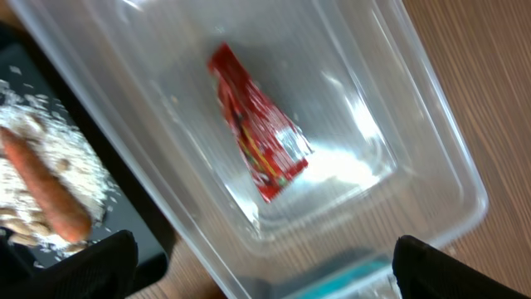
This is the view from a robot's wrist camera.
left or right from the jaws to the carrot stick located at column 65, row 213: left
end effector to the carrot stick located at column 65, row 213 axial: 134 mm
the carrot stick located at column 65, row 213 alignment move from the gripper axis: 195 mm left, 96 mm down
